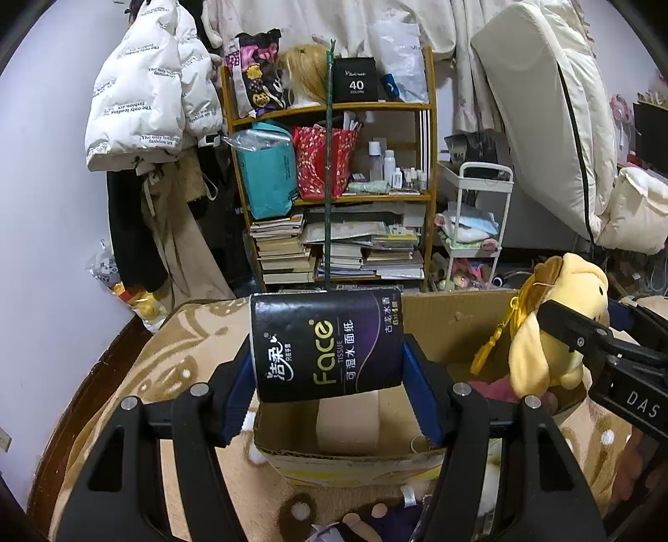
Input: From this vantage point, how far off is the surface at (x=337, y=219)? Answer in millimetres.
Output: 965mm
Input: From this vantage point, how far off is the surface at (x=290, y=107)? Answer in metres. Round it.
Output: 0.76m
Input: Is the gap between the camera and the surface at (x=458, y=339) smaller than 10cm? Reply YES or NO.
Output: NO
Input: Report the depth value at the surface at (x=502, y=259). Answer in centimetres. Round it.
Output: 116cm
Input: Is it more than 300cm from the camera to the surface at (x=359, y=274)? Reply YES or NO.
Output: NO
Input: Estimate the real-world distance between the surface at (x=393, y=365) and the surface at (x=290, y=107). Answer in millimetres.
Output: 915mm
